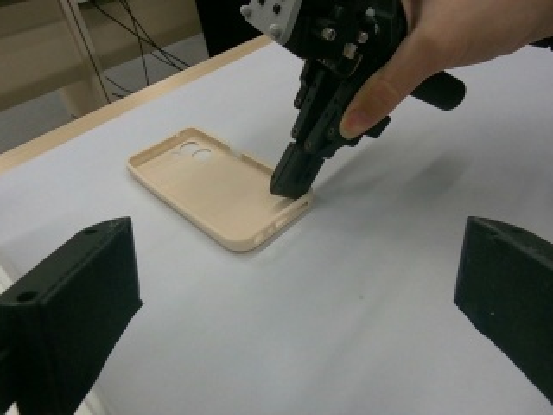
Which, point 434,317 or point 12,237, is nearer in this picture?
point 434,317

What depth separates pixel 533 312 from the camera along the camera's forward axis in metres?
0.07

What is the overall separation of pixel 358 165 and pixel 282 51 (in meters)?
0.32

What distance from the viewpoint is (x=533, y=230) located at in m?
0.24

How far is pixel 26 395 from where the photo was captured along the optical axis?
6.2cm

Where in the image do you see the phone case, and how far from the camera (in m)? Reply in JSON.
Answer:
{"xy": [220, 184], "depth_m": 0.310}

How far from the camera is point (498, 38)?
0.19 meters

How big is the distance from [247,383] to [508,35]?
0.714ft

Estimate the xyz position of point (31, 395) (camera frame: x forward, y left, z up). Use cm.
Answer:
(6.2, 4.1, -3.2)

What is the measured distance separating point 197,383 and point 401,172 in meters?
0.21

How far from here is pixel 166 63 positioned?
2107 mm

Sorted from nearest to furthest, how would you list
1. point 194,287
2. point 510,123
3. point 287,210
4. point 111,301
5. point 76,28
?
point 111,301 → point 194,287 → point 287,210 → point 510,123 → point 76,28

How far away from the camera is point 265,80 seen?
477mm

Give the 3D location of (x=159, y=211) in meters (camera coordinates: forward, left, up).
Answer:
(0.291, 0.092, -0.003)

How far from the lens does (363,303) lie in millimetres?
212

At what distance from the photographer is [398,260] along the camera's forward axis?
9.17 inches

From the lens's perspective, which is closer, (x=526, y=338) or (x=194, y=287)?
(x=526, y=338)
